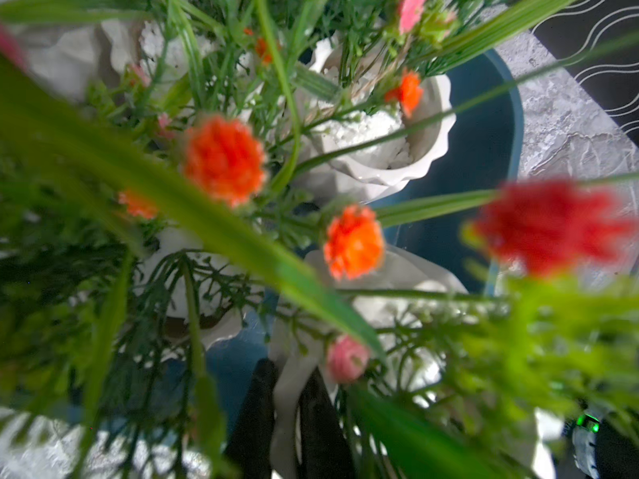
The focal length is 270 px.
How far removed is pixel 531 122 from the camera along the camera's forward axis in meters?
0.277

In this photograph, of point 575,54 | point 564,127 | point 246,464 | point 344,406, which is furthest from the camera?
point 575,54

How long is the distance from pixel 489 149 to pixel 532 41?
188 mm

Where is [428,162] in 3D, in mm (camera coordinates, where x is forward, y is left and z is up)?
(145, -56, 38)

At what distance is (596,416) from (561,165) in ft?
0.681

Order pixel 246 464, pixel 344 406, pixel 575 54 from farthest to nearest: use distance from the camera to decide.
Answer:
pixel 575 54 → pixel 344 406 → pixel 246 464

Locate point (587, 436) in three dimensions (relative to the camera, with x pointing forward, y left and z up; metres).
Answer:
(0.255, -0.220, -0.153)

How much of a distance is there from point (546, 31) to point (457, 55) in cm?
29.2

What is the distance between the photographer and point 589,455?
0.252m

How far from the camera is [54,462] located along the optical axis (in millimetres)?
155

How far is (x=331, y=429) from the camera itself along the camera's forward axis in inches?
2.74

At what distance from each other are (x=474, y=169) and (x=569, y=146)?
0.175 meters

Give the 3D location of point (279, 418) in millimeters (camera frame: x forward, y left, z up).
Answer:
(77, 12, -47)

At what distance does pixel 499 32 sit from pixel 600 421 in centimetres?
30.2

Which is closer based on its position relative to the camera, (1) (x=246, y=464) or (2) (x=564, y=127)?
(1) (x=246, y=464)

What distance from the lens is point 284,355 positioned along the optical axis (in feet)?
0.295

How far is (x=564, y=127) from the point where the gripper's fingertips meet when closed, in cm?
34.9

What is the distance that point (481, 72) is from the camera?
179 mm

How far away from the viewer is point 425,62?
0.129 metres

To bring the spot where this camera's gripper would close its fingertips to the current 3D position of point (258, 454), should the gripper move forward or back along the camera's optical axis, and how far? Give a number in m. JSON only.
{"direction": "back", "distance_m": 0.039}

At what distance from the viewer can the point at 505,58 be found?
0.886 ft

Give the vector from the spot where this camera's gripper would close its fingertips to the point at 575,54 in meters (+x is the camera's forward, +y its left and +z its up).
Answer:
(0.216, -0.284, 0.235)

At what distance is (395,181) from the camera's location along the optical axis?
0.464 feet

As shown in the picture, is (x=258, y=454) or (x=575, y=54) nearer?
(x=258, y=454)

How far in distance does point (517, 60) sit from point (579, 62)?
9.2 cm
